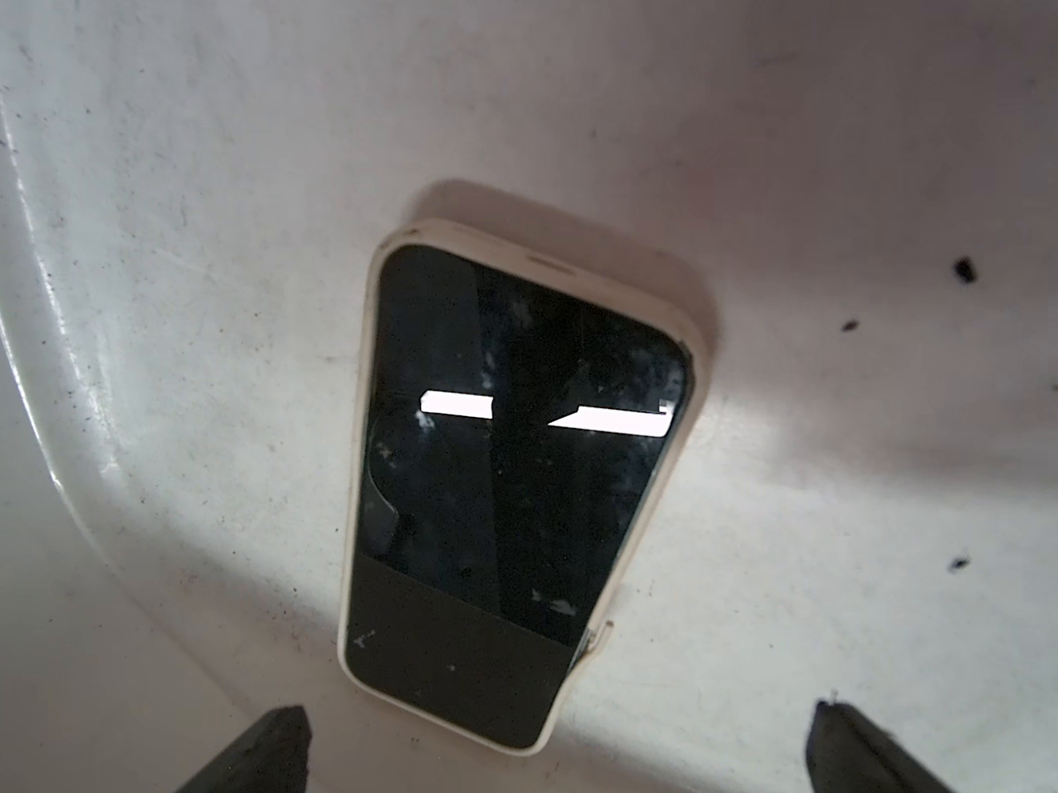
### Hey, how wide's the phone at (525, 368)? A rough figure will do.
8 centimeters

